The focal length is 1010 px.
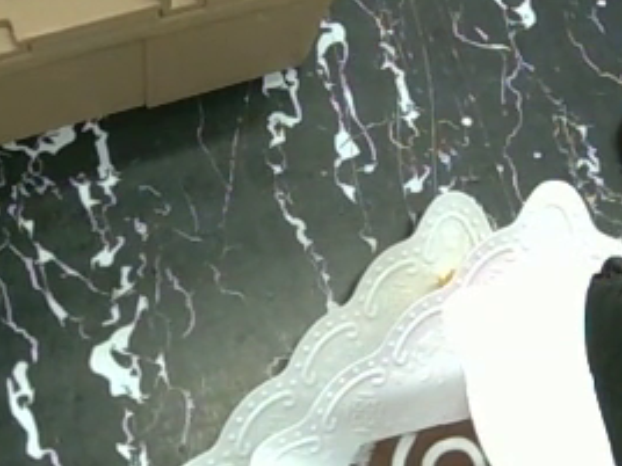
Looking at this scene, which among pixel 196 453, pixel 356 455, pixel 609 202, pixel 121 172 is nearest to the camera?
pixel 356 455

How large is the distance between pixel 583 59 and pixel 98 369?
36.6 centimetres

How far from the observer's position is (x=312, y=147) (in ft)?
2.01

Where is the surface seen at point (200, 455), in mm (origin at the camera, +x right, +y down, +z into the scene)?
(-57, 115, 533)

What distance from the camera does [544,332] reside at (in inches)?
12.40

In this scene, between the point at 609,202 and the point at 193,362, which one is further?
the point at 609,202

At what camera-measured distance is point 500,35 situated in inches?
25.73

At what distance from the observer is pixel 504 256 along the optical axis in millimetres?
344

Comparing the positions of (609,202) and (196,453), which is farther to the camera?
(609,202)

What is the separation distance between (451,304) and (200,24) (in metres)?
0.24

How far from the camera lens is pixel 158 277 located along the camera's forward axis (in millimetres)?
578

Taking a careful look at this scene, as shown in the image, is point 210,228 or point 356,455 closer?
point 356,455

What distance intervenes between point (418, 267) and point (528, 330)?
27.0 cm

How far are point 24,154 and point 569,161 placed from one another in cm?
33.5

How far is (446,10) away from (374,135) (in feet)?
0.34

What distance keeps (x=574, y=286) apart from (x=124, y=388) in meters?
0.31

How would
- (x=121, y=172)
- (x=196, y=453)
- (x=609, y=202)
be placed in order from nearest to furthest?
(x=196, y=453)
(x=121, y=172)
(x=609, y=202)

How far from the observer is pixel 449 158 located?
62.4 cm

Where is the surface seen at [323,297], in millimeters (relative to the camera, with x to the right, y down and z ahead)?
(7, 37, 588)

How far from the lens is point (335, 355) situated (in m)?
0.56

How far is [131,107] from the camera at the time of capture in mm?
591

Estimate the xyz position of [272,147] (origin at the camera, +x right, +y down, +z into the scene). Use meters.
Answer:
(-0.023, -0.053, 0.609)

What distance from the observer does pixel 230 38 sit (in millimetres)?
531
